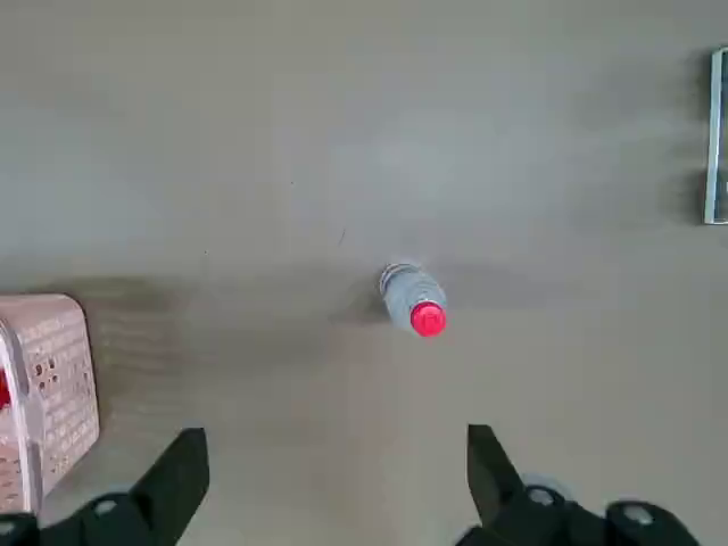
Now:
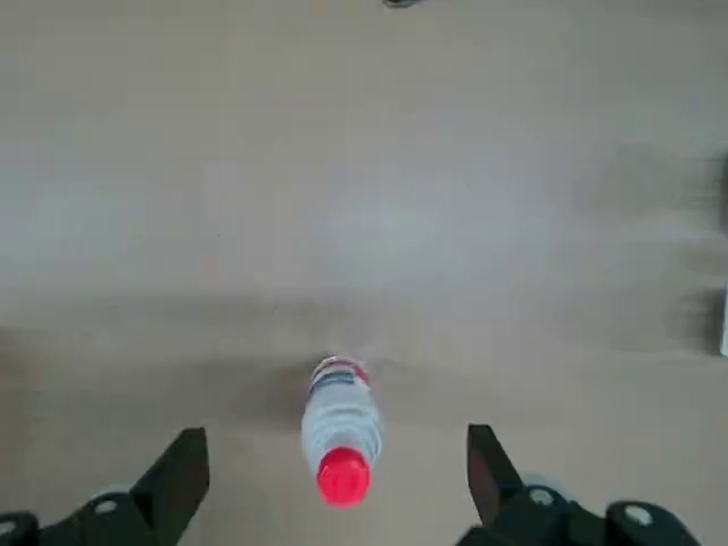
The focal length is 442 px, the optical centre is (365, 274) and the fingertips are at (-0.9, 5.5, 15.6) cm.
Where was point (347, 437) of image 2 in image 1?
[425, 296]
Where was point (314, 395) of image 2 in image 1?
[390, 284]
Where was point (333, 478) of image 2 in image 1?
[422, 318]
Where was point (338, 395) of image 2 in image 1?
[410, 277]
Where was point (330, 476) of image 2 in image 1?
[420, 317]
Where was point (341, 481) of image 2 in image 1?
[428, 319]
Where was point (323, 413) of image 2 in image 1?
[403, 288]
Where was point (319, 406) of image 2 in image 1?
[397, 287]
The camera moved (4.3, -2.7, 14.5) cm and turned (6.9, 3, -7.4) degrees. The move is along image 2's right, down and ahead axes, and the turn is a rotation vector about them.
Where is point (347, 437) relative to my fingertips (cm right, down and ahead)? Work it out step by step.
Match in image 1: (425, 296)
Lens distortion: small
With the camera's turn undone = (425, 296) rotated by (-6.9, -3, 7.4) degrees = (395, 356)
Disparity in y = 356 - 437 = -81 px
Pixels from centre = 356 - 274 = 82 px
Depth = (focal length * move down - pixels from centre * move ahead) / disparity = (442 * (-2.7) - 82 * 14.5) / (-81) = (-1193.4 - 1189) / (-81) = -2382.4 / (-81) = 29.4 cm
Right of the camera = (x - centre x) * depth / focal length = (347 - 365) * 29.4 / 442 = -1.2 cm
Down from the camera = (y - centre y) * depth / focal length = (437 - 274) * 29.4 / 442 = 10.8 cm
From the fingertips = (right, down, depth) - fingertips = (-1.2, 10.8, 29.4) - (-0.9, 5.5, 15.6) = (-0.3, 5.3, 13.8) cm
Between the fingers? no
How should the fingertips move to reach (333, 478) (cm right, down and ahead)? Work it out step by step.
Match in image 1: (422, 318)
Lens distortion: small
With the camera's turn undone = (422, 318) rotated by (-6.9, -3, 7.4) degrees = (390, 378)
Disparity in y = 378 - 478 = -100 px
Pixels from centre = 378 - 274 = 104 px
Depth = (focal length * move down - pixels from centre * move ahead) / disparity = (442 * (-2.7) - 104 * 14.5) / (-100) = (-1193.4 - 1508) / (-100) = -2701.4 / (-100) = 27.0 cm
Right of the camera = (x - centre x) * depth / focal length = (333 - 365) * 27.0 / 442 = -2.0 cm
Down from the camera = (y - centre y) * depth / focal length = (478 - 274) * 27.0 / 442 = 12.5 cm
From the fingertips = (right, down, depth) - fingertips = (-2.0, 12.5, 27.0) - (-0.9, 5.5, 15.6) = (-1.1, 7.0, 11.4) cm
Between the fingers? no
